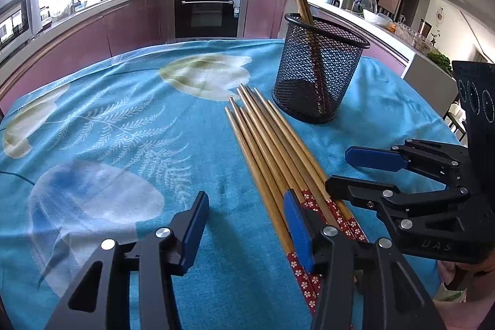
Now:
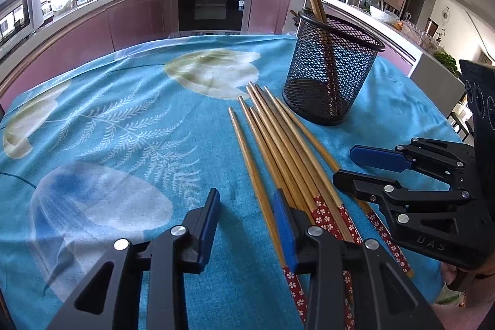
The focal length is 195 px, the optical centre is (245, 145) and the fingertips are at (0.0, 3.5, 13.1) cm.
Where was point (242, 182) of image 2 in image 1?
[231, 177]
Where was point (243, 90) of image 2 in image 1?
[234, 92]
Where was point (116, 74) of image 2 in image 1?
[113, 78]
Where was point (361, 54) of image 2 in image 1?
[346, 53]
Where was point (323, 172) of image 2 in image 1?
[312, 169]
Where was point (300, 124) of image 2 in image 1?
[289, 124]
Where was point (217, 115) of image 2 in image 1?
[208, 115]
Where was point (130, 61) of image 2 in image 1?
[126, 66]
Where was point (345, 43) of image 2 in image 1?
[331, 43]
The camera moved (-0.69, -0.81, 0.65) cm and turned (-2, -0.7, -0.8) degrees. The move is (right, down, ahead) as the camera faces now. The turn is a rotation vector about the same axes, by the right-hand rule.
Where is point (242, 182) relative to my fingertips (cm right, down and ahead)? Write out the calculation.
Match in image 1: (231, 177)
Lens distortion: small
Corrected for the turn = (231, 177) rotated by (2, 0.7, 0.8) degrees = (233, 170)
Disparity in y = 170 - 182 = -12 px
Pixels from centre = 170 - 145 = 25 px
Depth = (focal length * move down - pixels from centre * move ahead) / disparity = (195 * (-0.81) - 25 * 0.65) / (-12) = (-157.95 - 16.25) / (-12) = -174.2 / (-12) = 14.5 cm
Right of the camera = (x - centre x) * depth / focal length = (242 - 245) * 14.5 / 195 = -0.2 cm
Down from the camera = (y - centre y) * depth / focal length = (182 - 145) * 14.5 / 195 = 2.8 cm
From the fingertips = (right, down, depth) - fingertips = (-0.2, 2.8, 14.5) - (0.0, 3.5, 13.1) = (-0.2, -0.7, 1.4) cm
If I closed now, would that point be between the fingertips? no
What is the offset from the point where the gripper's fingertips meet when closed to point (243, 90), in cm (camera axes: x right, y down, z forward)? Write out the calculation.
Match in image 1: (234, 92)
Lens distortion: small
Corrected for the turn = (234, 92) rotated by (2, 0.7, 0.8) degrees = (237, 85)
Disparity in x = 237 - 243 = -6 px, too small to triangulate
Estimated depth ≈ 21.0 cm
Right of the camera ≈ -0.2 cm
Down from the camera ≈ -6.1 cm
From the fingertips = (right, down, depth) - fingertips = (-0.2, -6.1, 21.0) - (0.0, 3.5, 13.1) = (-0.2, -9.6, 7.9) cm
If I closed now, would that point be between the fingertips? no
